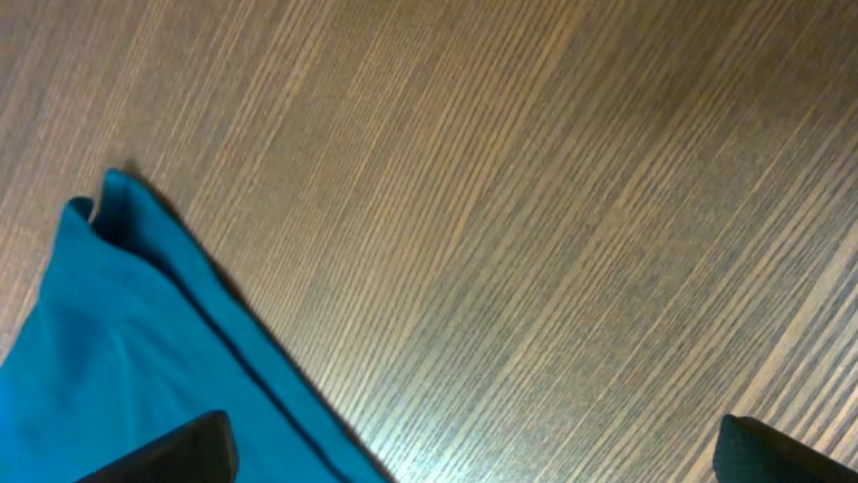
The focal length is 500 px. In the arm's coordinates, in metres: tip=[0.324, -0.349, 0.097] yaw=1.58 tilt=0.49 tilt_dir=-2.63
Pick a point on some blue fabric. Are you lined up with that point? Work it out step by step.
Blue fabric: at (143, 350)
Where the gripper would land: (556, 341)
Error right in the picture ≈ -0.214 m
Error up in the picture ≈ -0.017 m
Picture right, in the arm's axes = (cos(yaw), sin(yaw)) = (cos(1.58), sin(1.58)) = (-0.009, 1.000)
Picture up, in the arm's axes = (-sin(yaw), cos(yaw)) = (-1.000, -0.009)
Move = error right × picture right + error up × picture up = -0.214 × (-0.009, 1.000) + (-0.017) × (-1.000, -0.009) = (0.019, -0.214) m
Goal = tip + move = (0.324, -0.349) + (0.019, -0.214) = (0.343, -0.563) m
Distance to move = √(0.019² + (-0.214)²) = 0.215 m
Lined up (within 0.02 m)? 0.215 ≥ 0.02, so no
